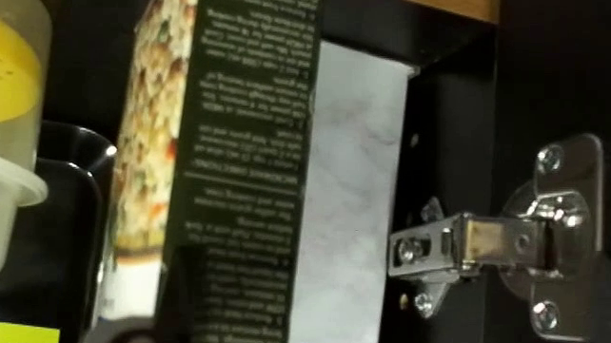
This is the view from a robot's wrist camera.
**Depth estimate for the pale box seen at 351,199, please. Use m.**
0.25 m

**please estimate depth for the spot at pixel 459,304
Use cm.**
23 cm

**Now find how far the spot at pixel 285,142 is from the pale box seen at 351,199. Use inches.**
3 in

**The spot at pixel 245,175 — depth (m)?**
0.16 m

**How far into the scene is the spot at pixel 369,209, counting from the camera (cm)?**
25 cm

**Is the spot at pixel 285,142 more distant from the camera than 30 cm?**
No

